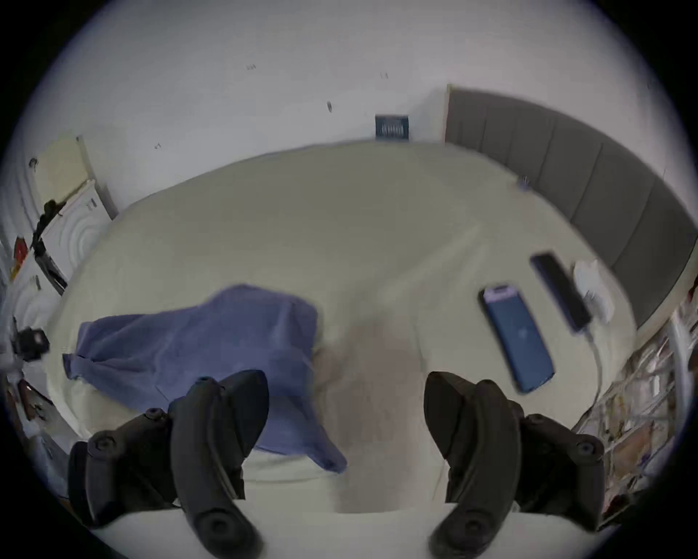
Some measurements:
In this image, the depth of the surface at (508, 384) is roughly 17.0 centimeters.
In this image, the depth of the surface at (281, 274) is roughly 29.0 centimeters.
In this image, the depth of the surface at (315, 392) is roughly 19.0 centimeters.
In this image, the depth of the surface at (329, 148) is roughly 74.2 centimeters.
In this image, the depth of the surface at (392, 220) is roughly 35.8 centimeters.
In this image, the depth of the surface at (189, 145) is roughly 71.9 centimeters.
